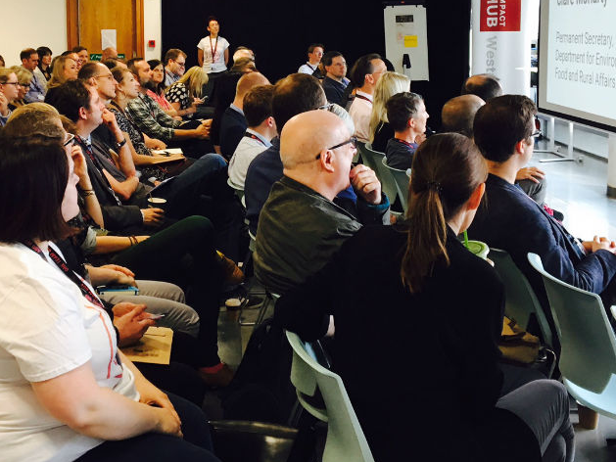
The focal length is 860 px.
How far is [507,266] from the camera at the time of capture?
2.99m

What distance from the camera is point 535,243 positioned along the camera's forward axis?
2915 millimetres

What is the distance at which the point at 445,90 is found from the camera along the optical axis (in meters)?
15.1

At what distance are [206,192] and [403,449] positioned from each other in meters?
3.61

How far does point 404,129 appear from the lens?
5.01 m

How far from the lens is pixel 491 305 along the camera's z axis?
1.84m

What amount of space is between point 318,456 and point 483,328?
1.45 metres

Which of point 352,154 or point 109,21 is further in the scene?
point 109,21

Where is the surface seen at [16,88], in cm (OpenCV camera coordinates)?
(-224, -109, 662)

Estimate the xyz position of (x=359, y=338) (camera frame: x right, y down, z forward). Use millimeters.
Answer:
(118, 244, 1967)

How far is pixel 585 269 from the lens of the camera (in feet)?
9.81

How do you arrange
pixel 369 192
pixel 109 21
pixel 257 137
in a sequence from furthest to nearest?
pixel 109 21, pixel 257 137, pixel 369 192

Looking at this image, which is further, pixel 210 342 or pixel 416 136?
pixel 416 136

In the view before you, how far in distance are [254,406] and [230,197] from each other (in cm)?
244

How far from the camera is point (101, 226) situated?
4.05 metres

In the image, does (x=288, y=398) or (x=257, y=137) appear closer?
(x=288, y=398)

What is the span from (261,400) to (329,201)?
84 centimetres

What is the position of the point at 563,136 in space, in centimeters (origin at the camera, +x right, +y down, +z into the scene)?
(365, -135, 1221)

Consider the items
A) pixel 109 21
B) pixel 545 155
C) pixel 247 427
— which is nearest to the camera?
pixel 247 427

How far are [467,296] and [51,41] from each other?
14732 millimetres

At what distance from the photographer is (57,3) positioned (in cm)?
1519

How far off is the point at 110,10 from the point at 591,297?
14.2 meters

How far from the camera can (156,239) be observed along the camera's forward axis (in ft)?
12.7
